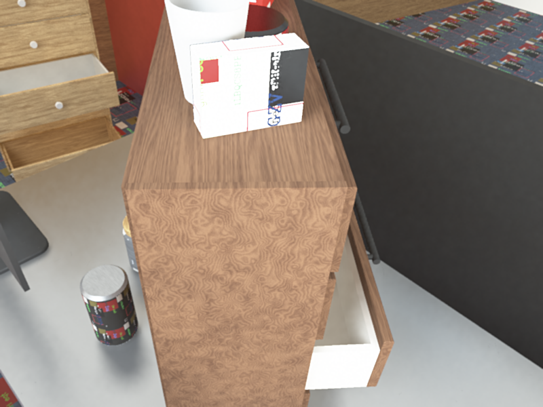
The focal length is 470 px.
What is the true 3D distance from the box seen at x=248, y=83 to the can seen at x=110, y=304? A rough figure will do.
43 cm
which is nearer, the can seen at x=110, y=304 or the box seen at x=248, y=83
The box
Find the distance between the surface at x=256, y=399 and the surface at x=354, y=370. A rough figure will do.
12 cm
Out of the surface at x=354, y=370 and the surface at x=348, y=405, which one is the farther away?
The surface at x=348, y=405
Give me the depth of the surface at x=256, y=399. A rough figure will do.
55 cm
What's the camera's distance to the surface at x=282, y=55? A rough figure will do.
36 cm
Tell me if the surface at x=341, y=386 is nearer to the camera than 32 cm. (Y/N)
N
